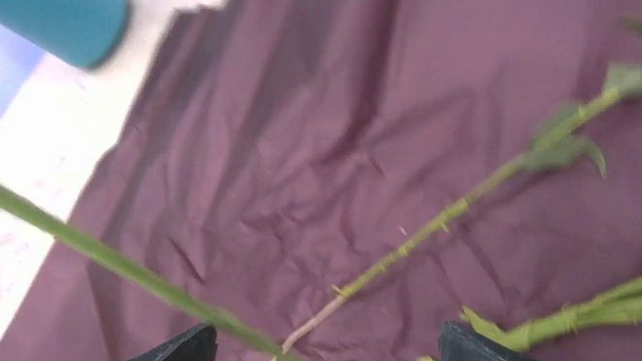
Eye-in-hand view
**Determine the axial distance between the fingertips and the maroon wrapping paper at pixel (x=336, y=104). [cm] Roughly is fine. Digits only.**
16

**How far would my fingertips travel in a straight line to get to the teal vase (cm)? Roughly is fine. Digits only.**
42

